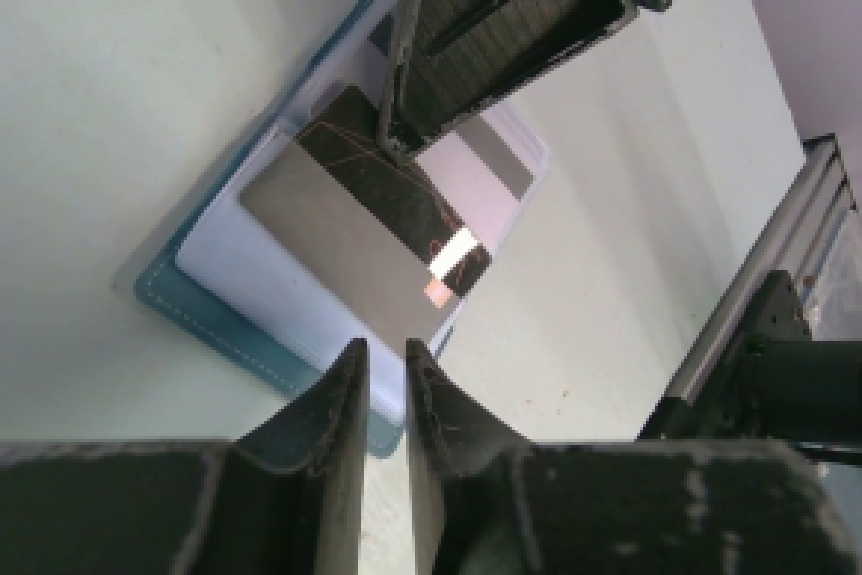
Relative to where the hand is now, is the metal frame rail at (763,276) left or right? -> right
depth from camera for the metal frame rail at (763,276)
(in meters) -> approximately 0.374 meters
